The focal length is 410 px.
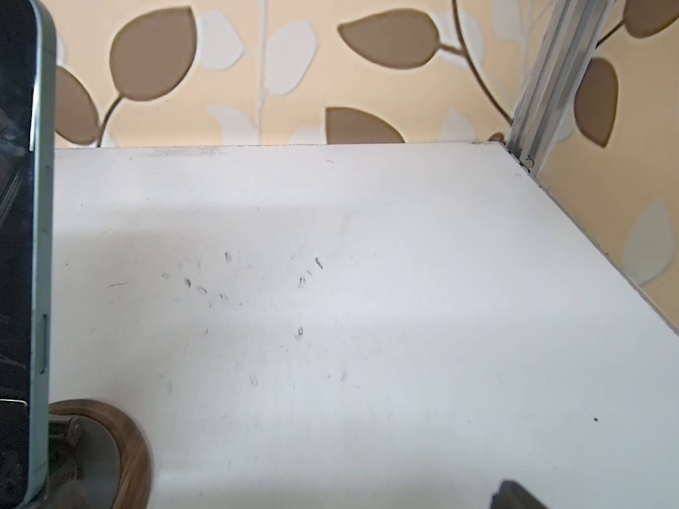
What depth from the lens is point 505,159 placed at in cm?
46.6

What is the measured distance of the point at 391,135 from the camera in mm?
506

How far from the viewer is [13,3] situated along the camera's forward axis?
0.104 metres

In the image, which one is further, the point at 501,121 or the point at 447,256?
the point at 501,121

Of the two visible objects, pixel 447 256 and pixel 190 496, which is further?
pixel 447 256

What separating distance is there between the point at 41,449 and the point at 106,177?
1.076 feet

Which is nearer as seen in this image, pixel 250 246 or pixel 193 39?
pixel 250 246

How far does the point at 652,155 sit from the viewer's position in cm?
39.6

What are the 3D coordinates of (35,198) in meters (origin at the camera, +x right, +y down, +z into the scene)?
(-0.088, -0.015, 0.106)

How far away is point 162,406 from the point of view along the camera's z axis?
0.674 feet

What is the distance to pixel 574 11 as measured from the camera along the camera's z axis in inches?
17.73

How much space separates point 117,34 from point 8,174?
37.2cm

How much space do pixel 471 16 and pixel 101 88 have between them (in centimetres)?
39.7

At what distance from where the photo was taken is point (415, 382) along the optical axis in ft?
0.773

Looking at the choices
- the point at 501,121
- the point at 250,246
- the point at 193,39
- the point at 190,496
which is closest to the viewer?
the point at 190,496

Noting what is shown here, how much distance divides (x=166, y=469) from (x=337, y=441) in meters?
0.085

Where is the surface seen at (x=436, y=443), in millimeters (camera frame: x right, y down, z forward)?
(47, 89, 209)

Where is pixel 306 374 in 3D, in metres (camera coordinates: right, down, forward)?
(-0.020, 0.065, 0.231)

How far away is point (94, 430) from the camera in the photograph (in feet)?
0.598

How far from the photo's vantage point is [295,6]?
0.417 m

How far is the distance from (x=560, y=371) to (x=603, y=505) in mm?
71

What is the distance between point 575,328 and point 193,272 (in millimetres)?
259

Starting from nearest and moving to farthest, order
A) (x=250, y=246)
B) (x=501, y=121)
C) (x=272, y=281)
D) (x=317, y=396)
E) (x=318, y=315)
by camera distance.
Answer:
1. (x=317, y=396)
2. (x=318, y=315)
3. (x=272, y=281)
4. (x=250, y=246)
5. (x=501, y=121)
